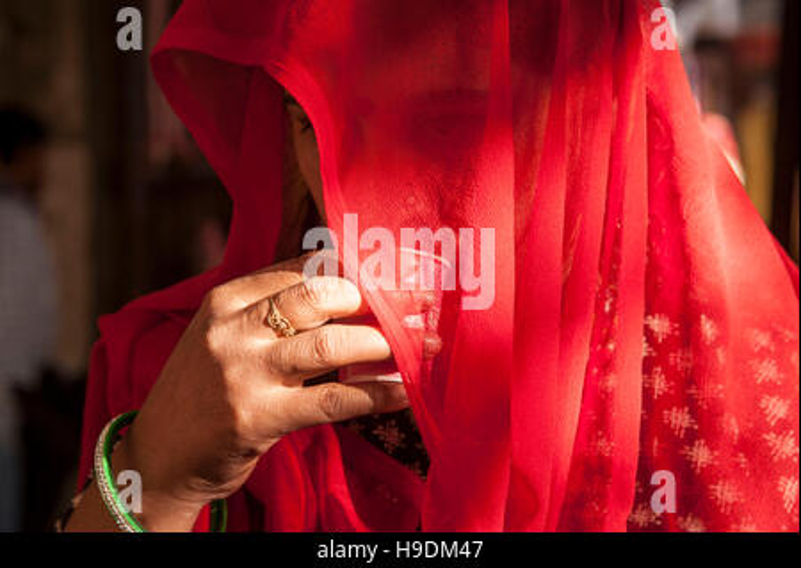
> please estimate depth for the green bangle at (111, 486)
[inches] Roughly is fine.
18 inches
